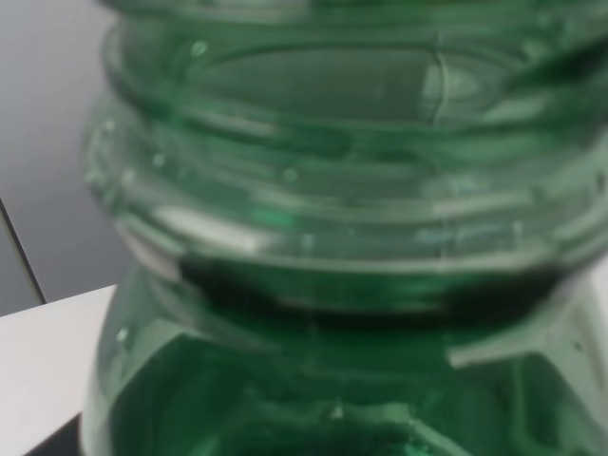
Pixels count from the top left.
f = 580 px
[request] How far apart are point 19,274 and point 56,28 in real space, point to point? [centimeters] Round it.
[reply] Approximately 21 cm.
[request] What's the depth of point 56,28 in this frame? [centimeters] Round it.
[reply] Somewhere near 41 cm.
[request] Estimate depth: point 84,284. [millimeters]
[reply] 522 mm, roughly.
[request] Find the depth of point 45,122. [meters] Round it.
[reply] I'd estimate 0.44 m.
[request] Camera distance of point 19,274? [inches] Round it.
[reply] 20 in or so.
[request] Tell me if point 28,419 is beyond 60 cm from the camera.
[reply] No
